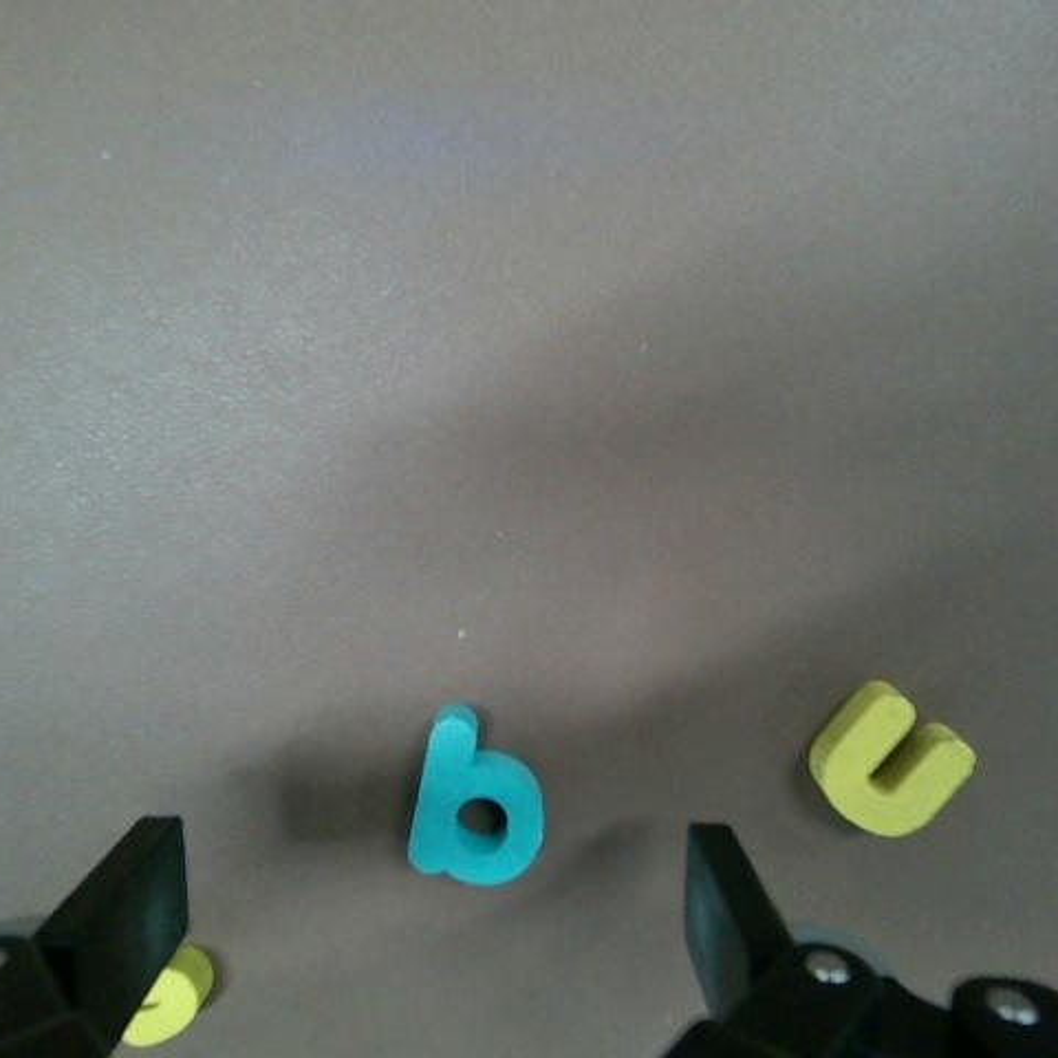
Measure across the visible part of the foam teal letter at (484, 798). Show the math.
True span ≈ 2.4 cm
Opposite edges: (419, 785), (542, 810)
Span in pixels = √((542 - 419)² + (810 - 785)²) = 126 px
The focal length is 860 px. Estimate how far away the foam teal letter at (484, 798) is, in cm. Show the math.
Depth = focal length · true span / span in pixels = 860 · 2.4 / 126 = 16.4 cm
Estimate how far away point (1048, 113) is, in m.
0.145
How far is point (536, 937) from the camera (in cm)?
17.2
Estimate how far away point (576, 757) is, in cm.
16.6
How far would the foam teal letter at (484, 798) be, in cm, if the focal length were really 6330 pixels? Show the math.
Depth = focal length · true span / span in pixels = 6330 · 2.4 / 126 = 120.6 cm
